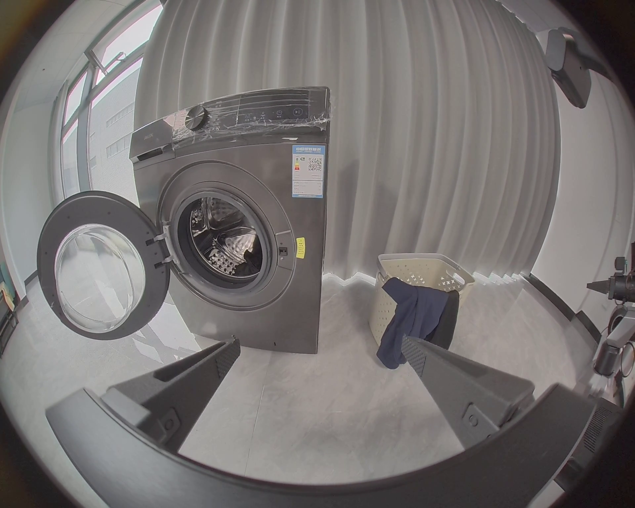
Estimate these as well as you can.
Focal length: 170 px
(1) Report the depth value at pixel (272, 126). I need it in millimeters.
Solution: I'd estimate 290 mm.
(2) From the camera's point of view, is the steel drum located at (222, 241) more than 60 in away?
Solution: no
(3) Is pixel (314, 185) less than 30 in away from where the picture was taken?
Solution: yes
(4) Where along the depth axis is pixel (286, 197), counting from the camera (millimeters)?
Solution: About 365 mm from the camera.
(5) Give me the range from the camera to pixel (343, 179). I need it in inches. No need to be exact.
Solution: It's 34 in away.
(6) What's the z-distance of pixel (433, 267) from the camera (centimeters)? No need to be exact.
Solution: 74 cm or so.
